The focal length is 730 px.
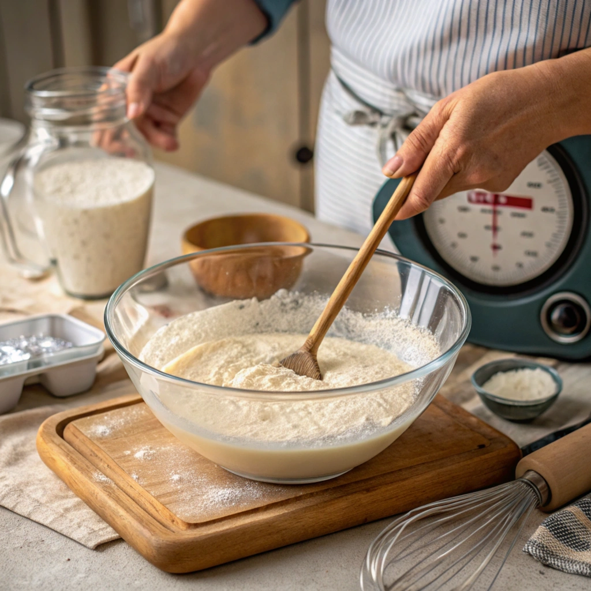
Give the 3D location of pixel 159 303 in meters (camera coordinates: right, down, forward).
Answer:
(-0.15, 0.01, 0.83)

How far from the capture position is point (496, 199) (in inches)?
35.9

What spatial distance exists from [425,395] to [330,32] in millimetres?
631

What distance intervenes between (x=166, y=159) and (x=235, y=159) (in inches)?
12.9

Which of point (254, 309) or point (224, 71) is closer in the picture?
point (254, 309)

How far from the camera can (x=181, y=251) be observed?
3.84 ft

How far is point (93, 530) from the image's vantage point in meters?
0.64

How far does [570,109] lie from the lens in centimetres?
74

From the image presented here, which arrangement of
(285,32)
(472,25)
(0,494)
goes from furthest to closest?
(285,32), (472,25), (0,494)

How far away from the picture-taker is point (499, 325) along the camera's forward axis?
3.09ft

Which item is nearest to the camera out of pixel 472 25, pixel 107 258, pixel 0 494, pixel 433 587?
pixel 433 587

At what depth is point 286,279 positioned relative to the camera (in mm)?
869

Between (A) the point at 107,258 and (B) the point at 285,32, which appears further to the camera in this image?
(B) the point at 285,32

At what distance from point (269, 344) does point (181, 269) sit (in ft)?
0.47

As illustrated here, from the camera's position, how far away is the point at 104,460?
2.28ft

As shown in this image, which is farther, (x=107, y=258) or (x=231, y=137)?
(x=231, y=137)

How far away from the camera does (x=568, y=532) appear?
62 cm

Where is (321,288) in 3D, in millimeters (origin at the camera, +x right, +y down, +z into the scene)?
(31, -8, 872)

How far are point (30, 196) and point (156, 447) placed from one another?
0.50 m

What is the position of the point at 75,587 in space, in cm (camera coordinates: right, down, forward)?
(-18, 23, 59)

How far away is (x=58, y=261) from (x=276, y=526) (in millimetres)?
604

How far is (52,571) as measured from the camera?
0.60 m

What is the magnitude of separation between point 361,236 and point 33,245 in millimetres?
524
